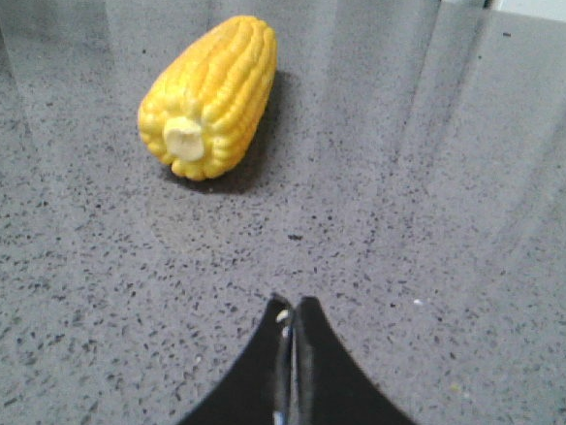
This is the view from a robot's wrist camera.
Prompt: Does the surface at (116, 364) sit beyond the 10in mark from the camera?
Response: no

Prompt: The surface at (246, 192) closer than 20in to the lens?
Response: yes

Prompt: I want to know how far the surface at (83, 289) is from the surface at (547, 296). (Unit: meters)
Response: Best guess: 0.182m.

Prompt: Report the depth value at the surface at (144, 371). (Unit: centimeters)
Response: Close to 15.0cm.

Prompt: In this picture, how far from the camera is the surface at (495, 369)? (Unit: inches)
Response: 6.5in, roughly.

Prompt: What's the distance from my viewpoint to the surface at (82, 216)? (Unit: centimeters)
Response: About 20.2cm.

